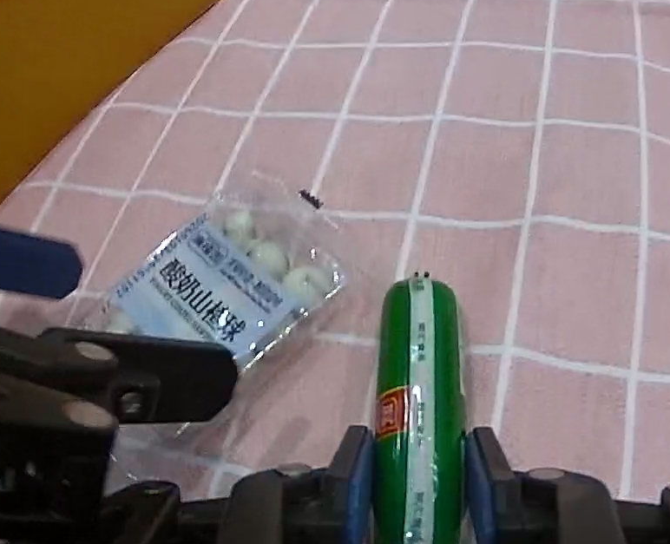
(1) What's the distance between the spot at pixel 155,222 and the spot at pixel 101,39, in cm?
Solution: Best guess: 10.4 centimeters.
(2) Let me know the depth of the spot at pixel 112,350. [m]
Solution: It's roughly 0.120 meters from the lens.
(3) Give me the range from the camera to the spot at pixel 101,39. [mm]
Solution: Roughly 276 millimeters from the viewpoint.
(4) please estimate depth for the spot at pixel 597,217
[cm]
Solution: Somewhere near 20.2 centimeters.
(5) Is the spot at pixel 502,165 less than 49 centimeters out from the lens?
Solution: yes
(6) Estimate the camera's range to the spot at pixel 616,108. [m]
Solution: I'd estimate 0.227 meters.
